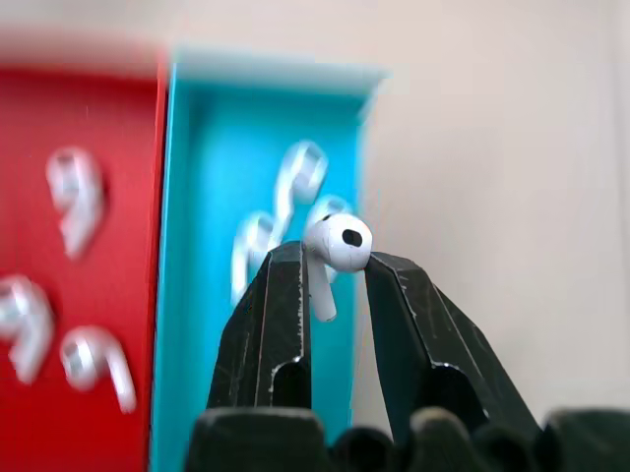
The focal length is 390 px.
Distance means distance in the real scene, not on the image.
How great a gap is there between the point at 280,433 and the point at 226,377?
0.016 m

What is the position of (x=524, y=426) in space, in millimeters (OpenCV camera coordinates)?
(31, 28, 56)

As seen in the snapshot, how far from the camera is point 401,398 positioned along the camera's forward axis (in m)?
0.069

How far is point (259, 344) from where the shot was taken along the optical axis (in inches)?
2.47

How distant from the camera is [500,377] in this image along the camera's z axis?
2.42 inches

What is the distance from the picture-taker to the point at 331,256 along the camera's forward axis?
9.4 centimetres

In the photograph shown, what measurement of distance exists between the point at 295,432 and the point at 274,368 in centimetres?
1.3

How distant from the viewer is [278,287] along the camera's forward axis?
0.074 meters

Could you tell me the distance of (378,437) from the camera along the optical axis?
0.169ft

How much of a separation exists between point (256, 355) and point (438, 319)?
1.27 inches

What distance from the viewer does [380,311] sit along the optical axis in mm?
82

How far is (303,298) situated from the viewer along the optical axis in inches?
2.81

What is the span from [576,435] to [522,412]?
0.010m

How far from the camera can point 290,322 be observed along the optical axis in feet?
0.215

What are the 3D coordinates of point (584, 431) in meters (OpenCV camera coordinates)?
(0.034, 0.024, 0.047)

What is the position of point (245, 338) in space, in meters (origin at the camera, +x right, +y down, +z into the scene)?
(-0.011, 0.017, 0.064)
